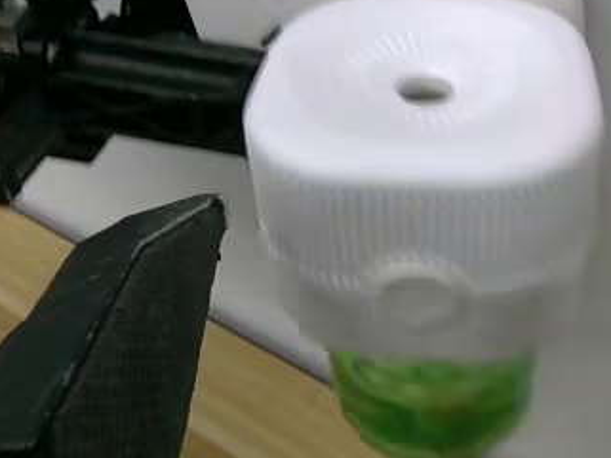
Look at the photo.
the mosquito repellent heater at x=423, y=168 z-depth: 10.2 cm
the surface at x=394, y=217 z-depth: 10.5 cm
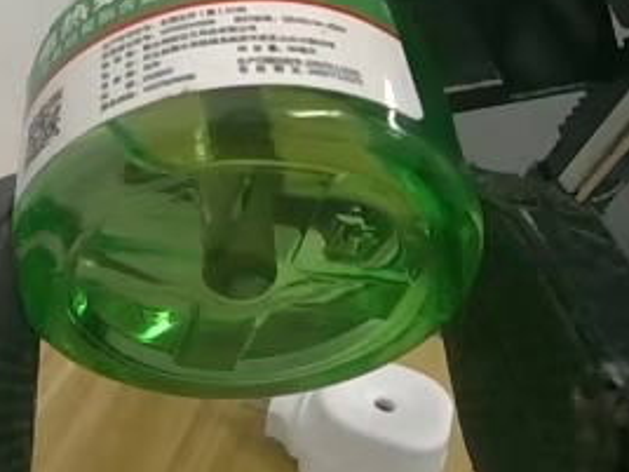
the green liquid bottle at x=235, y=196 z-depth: 7.5 cm
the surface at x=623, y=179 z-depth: 14.3 cm
